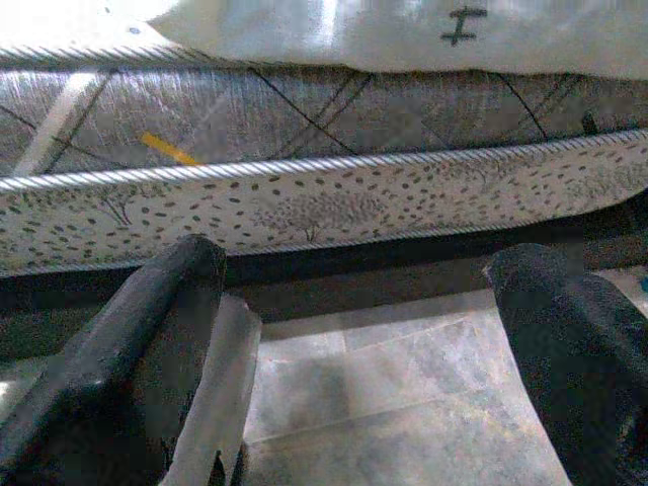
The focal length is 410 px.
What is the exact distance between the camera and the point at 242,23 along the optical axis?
0.180 m

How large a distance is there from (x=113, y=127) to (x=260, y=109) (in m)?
0.082

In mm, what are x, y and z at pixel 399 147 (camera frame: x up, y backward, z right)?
(63, -279, 51)

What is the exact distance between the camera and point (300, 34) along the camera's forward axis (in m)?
0.187

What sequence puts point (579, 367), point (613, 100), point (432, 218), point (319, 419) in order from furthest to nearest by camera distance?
point (319, 419)
point (432, 218)
point (613, 100)
point (579, 367)

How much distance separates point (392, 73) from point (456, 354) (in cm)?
47.7

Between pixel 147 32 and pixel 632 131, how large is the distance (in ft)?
1.116

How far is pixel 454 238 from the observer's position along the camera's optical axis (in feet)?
1.489

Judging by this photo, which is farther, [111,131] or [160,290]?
[111,131]

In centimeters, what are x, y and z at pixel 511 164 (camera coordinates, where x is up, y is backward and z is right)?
(5.9, -32.2, 14.6)

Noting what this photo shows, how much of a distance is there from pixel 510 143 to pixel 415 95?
9.6 cm

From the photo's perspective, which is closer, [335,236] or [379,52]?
[379,52]

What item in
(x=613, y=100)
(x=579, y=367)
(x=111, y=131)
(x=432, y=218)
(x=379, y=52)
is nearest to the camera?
(x=579, y=367)

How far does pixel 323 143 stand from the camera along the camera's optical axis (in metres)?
0.263

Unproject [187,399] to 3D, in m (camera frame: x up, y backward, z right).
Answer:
(-0.030, -0.078, -0.026)

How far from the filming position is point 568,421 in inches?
2.81

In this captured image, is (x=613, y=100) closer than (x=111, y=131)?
No

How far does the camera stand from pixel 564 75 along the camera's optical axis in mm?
261

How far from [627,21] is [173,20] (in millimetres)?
211

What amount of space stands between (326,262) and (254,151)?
0.193 metres

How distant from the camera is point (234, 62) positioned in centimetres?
21.2

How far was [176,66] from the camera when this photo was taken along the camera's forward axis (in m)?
0.214

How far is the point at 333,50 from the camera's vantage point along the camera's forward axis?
194mm
